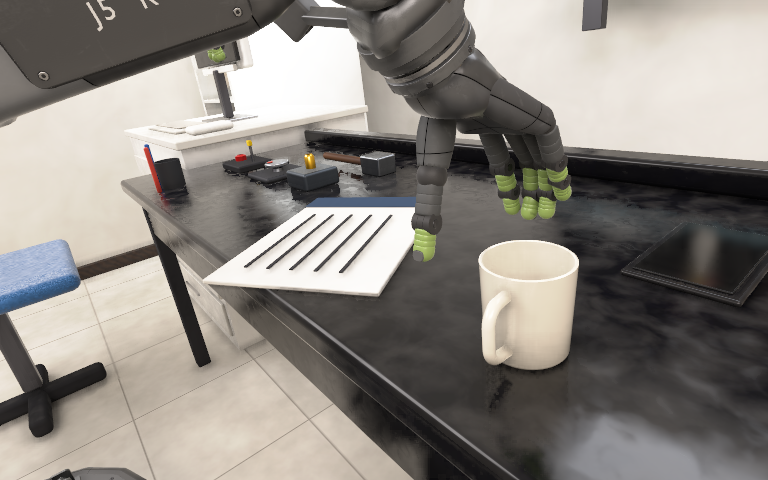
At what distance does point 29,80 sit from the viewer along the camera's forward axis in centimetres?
18.3

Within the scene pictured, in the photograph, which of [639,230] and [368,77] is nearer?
[639,230]

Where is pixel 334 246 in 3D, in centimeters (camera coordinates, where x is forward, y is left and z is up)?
(69.7, 8.0, -1.1)

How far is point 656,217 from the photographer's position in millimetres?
676

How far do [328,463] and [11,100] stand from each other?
1280mm

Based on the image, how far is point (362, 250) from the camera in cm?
66.9

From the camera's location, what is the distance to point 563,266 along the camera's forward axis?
40.6 centimetres

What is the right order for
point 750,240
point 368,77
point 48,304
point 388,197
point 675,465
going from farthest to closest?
point 368,77
point 48,304
point 388,197
point 750,240
point 675,465

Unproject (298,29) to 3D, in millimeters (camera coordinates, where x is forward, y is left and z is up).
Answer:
(305, 61, 149)

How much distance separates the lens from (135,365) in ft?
5.930

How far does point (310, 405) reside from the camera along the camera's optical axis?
147.5cm

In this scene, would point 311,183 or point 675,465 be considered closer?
point 675,465

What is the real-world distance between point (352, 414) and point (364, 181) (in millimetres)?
623

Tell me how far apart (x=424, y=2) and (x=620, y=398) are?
0.331m

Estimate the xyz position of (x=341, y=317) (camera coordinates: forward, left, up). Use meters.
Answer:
(0.513, 0.051, -0.092)

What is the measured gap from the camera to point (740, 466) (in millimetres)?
287

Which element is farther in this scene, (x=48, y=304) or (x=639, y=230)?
(x=48, y=304)

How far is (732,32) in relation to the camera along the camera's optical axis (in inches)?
66.91

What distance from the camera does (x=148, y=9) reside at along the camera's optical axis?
0.600 ft

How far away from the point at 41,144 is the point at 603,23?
2.954m

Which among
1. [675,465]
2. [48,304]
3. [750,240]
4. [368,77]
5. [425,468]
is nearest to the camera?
[675,465]

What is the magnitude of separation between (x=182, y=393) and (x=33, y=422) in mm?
461

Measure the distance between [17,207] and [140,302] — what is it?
0.945 m
